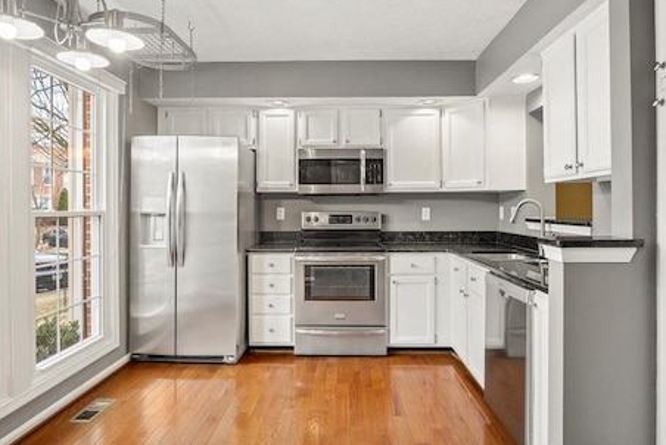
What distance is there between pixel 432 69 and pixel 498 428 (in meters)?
2.81

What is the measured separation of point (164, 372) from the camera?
3796mm

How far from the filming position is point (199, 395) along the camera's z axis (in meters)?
3.31

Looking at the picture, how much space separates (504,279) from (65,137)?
9.45 ft

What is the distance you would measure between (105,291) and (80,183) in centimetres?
82

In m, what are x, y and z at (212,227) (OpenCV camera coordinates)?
(-0.95, 0.04, 3.94)

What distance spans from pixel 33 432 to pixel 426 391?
2379 millimetres

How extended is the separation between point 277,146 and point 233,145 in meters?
0.67

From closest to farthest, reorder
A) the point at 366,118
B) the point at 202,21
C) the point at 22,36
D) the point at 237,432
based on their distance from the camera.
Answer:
the point at 22,36 < the point at 237,432 < the point at 202,21 < the point at 366,118

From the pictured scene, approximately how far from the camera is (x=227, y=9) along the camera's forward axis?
10.3ft

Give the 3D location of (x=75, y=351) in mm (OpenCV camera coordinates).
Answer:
(-1692, 846, 3256)

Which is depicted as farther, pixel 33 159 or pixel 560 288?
pixel 33 159

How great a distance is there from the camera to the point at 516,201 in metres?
4.45

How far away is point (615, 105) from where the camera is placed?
2080mm

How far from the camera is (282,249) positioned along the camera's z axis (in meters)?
4.27

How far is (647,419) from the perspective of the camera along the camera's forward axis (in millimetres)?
1975

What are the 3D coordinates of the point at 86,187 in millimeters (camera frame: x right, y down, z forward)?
(-1770, -249, 3522)

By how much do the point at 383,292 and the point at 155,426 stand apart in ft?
6.79

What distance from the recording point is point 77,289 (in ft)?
11.1

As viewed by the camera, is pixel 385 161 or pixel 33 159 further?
pixel 385 161

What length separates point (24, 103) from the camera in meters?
2.64

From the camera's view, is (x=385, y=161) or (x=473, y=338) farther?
(x=385, y=161)

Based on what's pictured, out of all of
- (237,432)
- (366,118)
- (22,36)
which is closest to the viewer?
(22,36)
